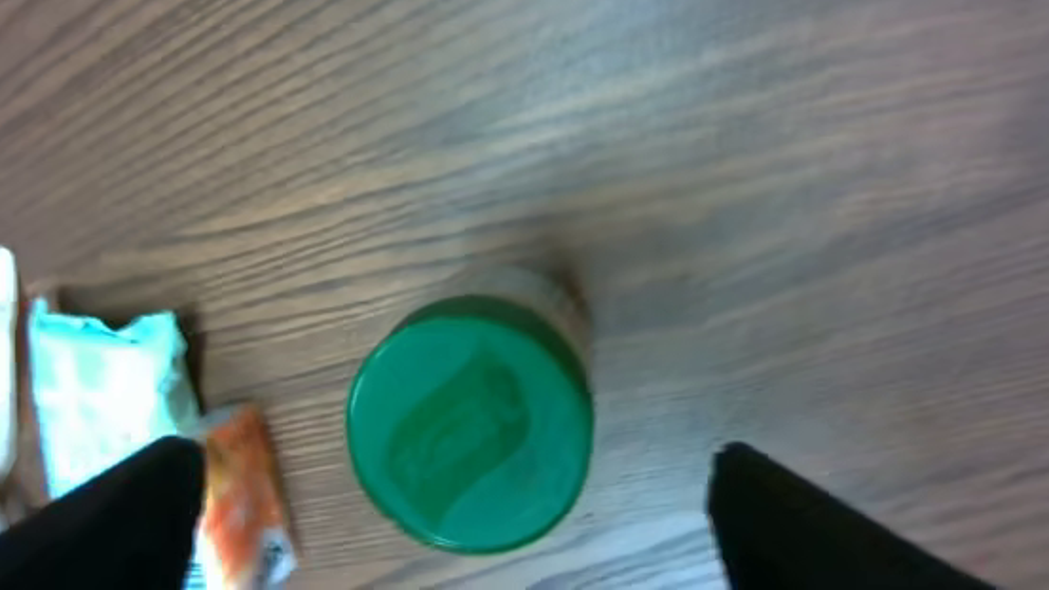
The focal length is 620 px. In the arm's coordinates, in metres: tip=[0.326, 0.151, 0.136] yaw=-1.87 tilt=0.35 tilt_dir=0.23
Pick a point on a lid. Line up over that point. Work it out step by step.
Lid: at (469, 424)
Going straight down, the gripper lands at: (493, 384)
Gap right in the image: about -0.006 m
Gap up in the image: about -0.009 m
Image right, in the arm's axes = (cos(yaw), sin(yaw)) = (cos(-1.87), sin(-1.87)) = (-0.295, -0.956)
Image up, in the arm's axes = (-sin(yaw), cos(yaw)) = (0.956, -0.295)
Move = gap right * image right + gap up * image up = -0.006 * (-0.295, -0.956) + (-0.009) * (0.956, -0.295) = (-0.007, 0.008) m
Goal = tip + move = (0.326, 0.151) + (-0.007, 0.008) = (0.319, 0.159) m
Length of the move = sqrt((-0.007)^2 + 0.008^2) = 0.011 m
Lined up before the move (within 0.02 m)? 0.011 < 0.02, so yes
